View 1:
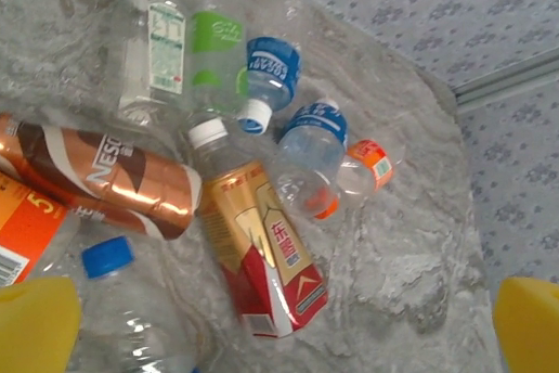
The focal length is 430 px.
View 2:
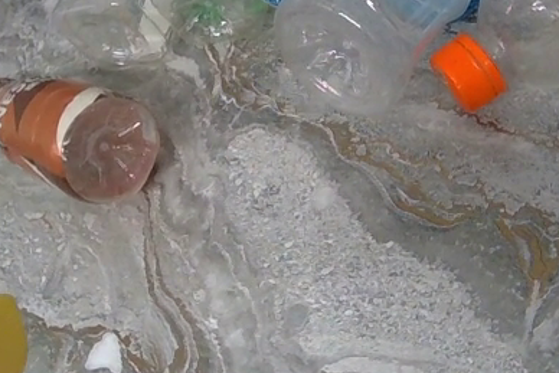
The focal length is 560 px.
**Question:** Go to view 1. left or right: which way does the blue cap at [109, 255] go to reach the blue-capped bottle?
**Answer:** right

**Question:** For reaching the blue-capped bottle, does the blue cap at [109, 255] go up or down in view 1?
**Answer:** up

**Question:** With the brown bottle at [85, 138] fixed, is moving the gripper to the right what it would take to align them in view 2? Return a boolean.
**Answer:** False

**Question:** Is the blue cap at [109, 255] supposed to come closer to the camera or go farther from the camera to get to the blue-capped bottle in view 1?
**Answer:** farther

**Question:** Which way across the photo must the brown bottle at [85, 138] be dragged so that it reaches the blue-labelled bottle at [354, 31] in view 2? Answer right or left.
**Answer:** right

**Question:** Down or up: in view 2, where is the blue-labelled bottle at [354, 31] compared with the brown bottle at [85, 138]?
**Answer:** up

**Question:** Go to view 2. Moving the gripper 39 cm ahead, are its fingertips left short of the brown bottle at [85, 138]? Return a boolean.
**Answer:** False

